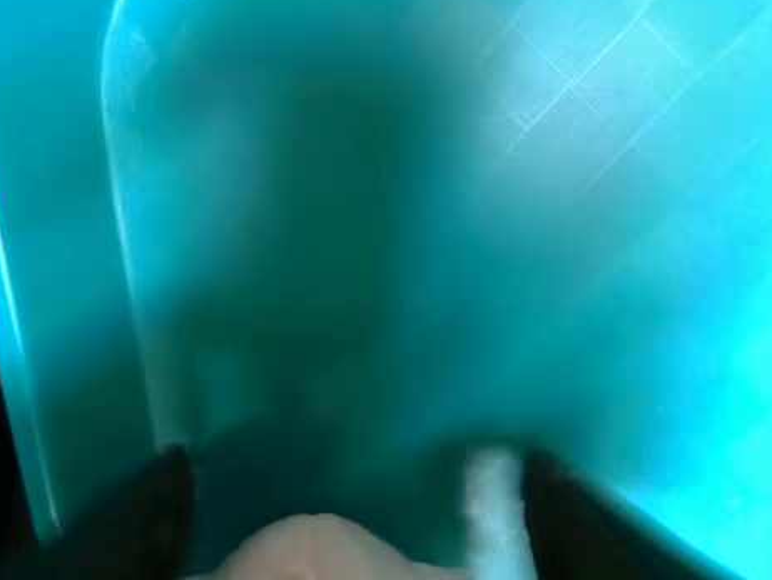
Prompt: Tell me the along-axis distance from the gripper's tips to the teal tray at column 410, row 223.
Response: Roughly 0.014 m.

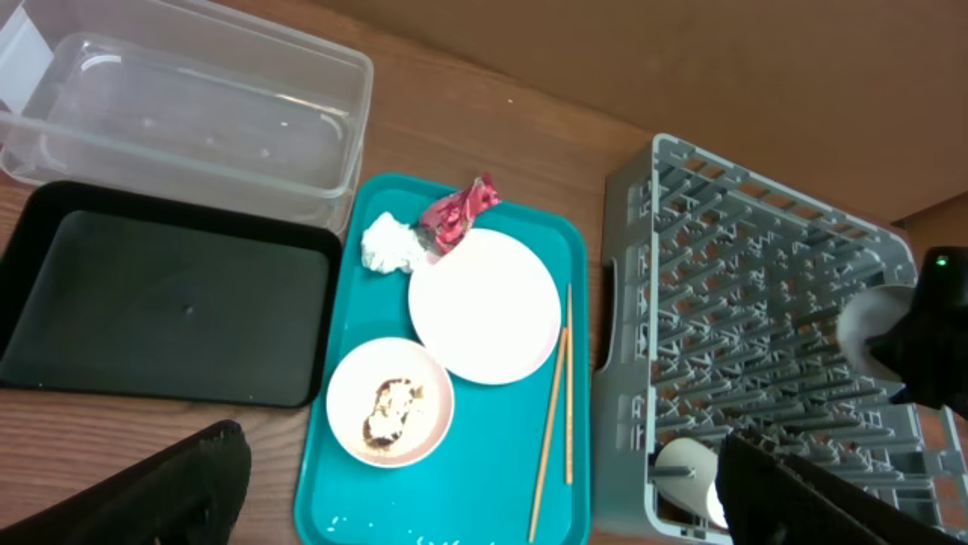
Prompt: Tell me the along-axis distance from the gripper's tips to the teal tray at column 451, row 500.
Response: Roughly 0.272 m.

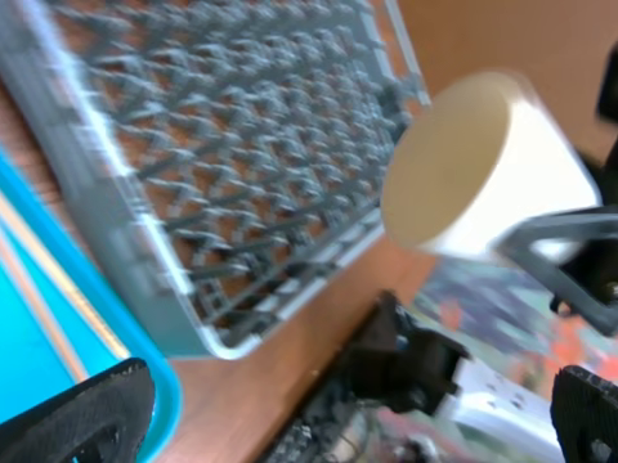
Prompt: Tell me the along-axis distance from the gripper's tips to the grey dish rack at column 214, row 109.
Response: Roughly 0.397 m.

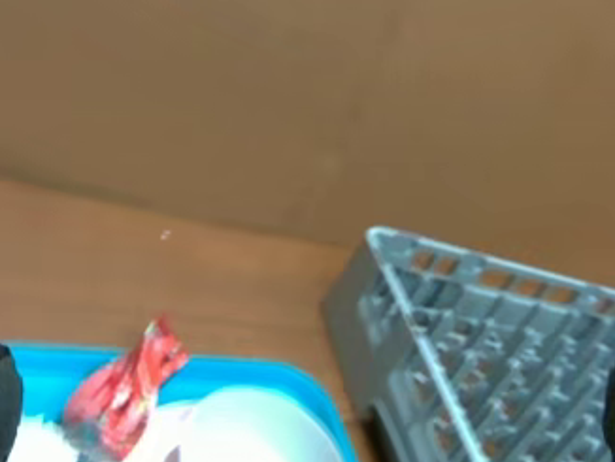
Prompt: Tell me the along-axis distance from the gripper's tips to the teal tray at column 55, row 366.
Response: Roughly 0.263 m.

